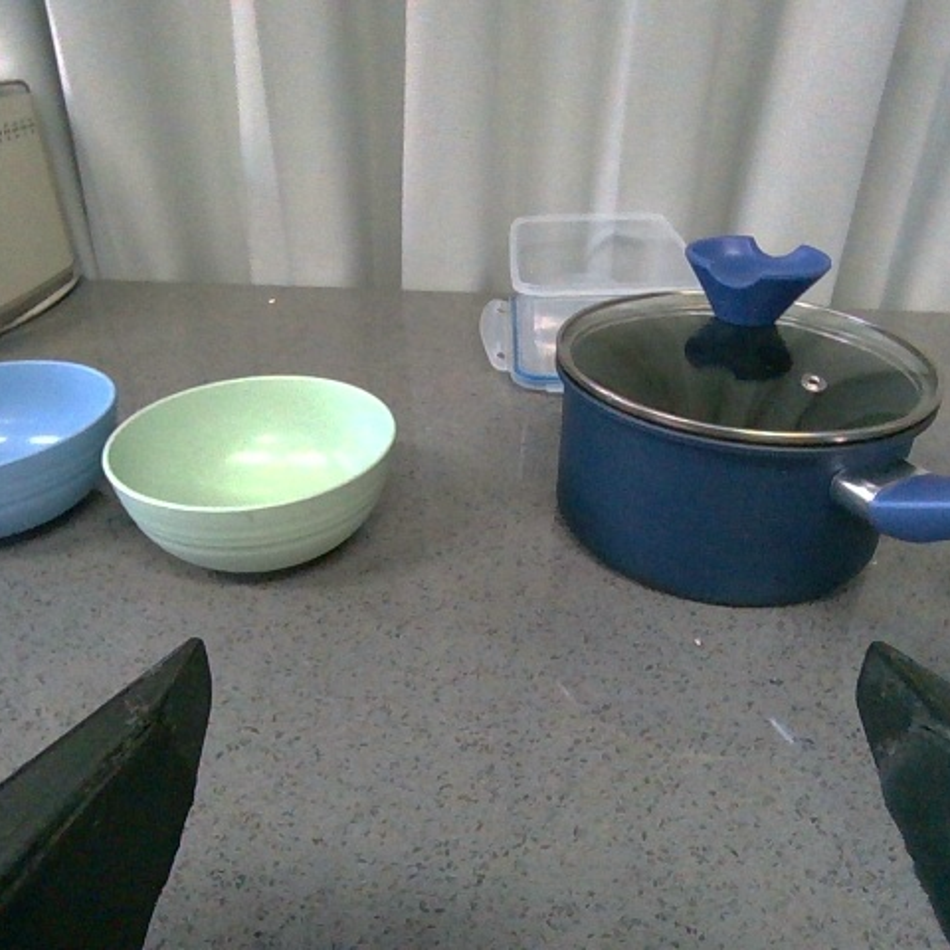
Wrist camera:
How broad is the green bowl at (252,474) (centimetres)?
12.0

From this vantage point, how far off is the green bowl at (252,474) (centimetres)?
41.6

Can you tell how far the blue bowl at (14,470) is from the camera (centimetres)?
34.3

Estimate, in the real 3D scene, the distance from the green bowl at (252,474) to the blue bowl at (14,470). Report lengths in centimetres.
11.3

